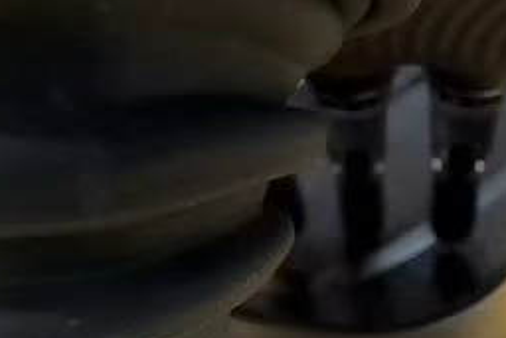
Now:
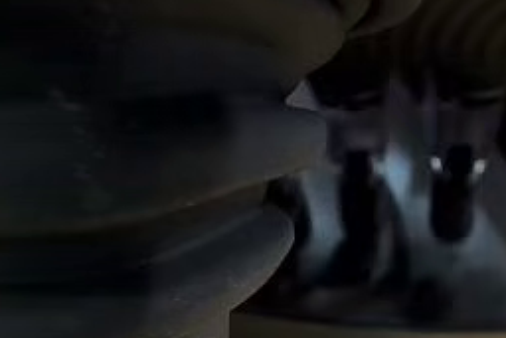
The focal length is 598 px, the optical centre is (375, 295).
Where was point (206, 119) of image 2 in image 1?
on the gripper
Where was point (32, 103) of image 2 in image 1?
on the gripper
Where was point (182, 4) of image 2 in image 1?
on the gripper
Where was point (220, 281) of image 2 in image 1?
on the gripper
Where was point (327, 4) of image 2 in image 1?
on the gripper
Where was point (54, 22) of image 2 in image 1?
on the gripper
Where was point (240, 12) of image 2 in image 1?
on the gripper
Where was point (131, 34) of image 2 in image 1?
on the gripper
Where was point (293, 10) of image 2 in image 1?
on the gripper
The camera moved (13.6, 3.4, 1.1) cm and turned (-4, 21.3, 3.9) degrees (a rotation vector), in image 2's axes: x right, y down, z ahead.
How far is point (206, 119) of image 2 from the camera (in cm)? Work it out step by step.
Same point in image 1: it moves with the camera, so can't triangulate
Estimated depth ≈ 5.6 cm
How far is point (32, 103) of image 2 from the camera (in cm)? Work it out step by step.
Same point in image 1: it moves with the camera, so can't triangulate
Estimated depth ≈ 4.8 cm
